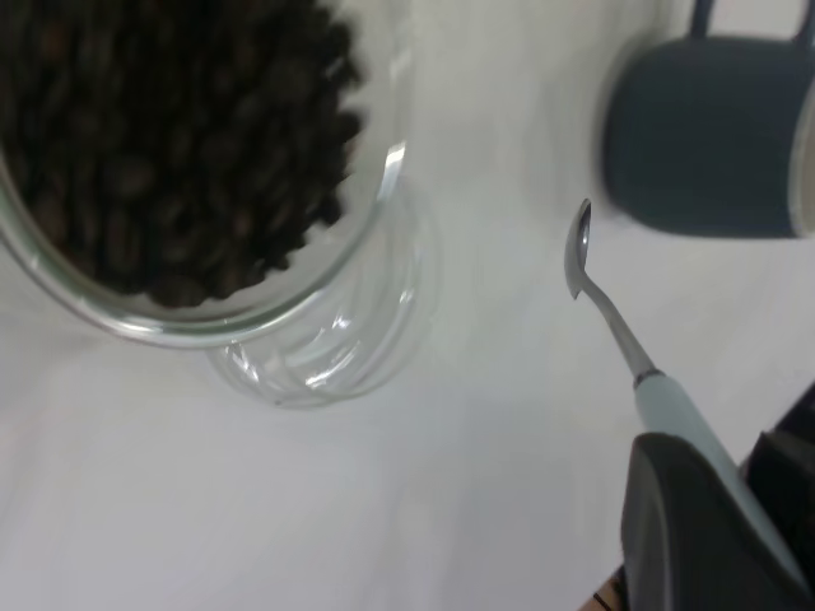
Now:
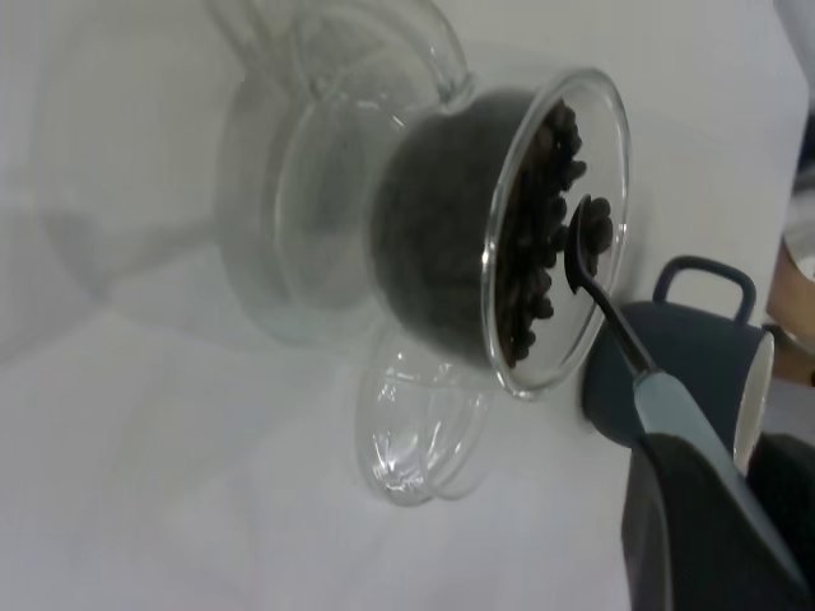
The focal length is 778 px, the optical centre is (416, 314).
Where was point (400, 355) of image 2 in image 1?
hidden
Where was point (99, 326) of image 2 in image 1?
out of view
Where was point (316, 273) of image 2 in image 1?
hidden
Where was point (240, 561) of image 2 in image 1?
[100, 523]
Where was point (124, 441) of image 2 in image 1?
out of view
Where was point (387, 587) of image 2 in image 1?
[349, 475]
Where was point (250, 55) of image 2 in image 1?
out of view
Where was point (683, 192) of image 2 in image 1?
out of view
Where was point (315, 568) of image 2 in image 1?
[224, 493]
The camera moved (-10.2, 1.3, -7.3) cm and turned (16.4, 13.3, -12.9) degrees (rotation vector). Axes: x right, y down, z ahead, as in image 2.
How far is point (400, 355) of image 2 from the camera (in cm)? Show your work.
Same point in image 1: hidden, so can't triangulate
Depth: about 30.5 cm
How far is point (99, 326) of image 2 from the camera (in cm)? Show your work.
Same point in image 1: out of view, so can't triangulate
Depth: about 19.4 cm
